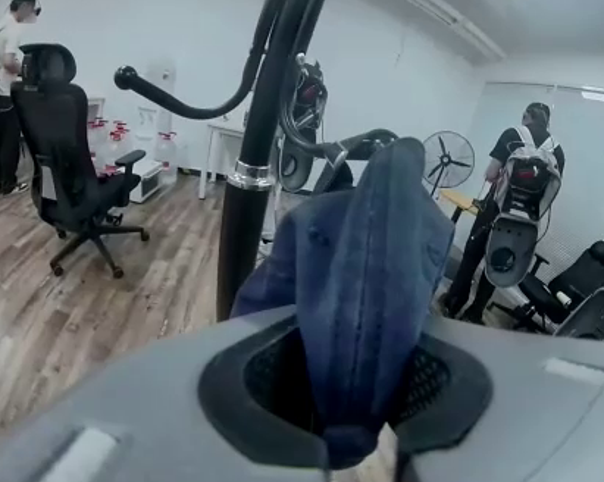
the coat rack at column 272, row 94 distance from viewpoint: 0.17 m.
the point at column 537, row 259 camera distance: 1.31 m.
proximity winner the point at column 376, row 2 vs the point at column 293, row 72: The point at column 293, row 72.
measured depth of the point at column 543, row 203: 0.79 m.
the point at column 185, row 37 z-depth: 1.74 m.
